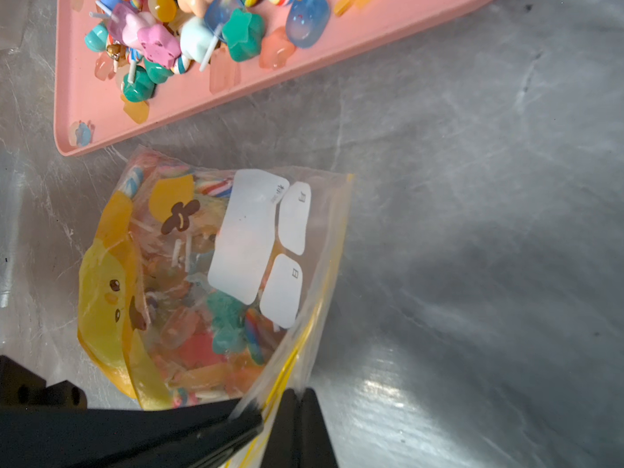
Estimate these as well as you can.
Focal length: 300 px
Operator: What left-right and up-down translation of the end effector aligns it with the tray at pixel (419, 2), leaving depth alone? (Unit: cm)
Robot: 4.8 cm to the right, then 11.3 cm up
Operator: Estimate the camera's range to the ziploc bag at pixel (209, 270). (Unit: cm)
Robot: 15.6 cm
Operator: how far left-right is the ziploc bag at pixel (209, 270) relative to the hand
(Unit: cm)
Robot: 4.8 cm to the left
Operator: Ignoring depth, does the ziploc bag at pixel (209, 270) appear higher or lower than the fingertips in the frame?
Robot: higher
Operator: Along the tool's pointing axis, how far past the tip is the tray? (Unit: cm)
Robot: 8.6 cm
